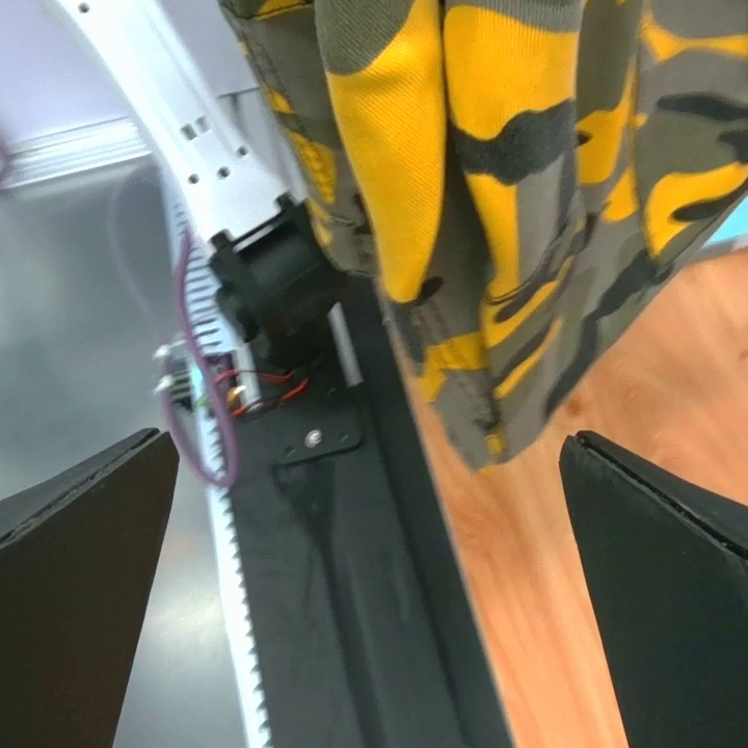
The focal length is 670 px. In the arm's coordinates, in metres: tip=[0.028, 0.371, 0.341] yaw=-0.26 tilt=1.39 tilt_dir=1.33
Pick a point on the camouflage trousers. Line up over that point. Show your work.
Camouflage trousers: pixel (522, 188)
Spot straight below the gripper: (408, 641)
Error right in the image: about 0.042 m
Error up in the image: about 0.070 m
Image right, in the arm's axes = (cos(yaw), sin(yaw)) = (cos(-0.26), sin(-0.26)) = (0.966, -0.257)
Image up, in the arm's axes = (-sin(yaw), cos(yaw)) = (0.257, 0.966)
Move = error right * image right + error up * image up = 0.042 * (0.966, -0.257) + 0.070 * (0.257, 0.966) = (0.059, 0.057) m
Target = tip + move = (0.028, 0.371) + (0.059, 0.057) = (0.087, 0.428) m
Length of the move = sqrt(0.059^2 + 0.057^2) = 0.082 m
Already lined up (within 0.02 m)? 0.082 >= 0.02, so no
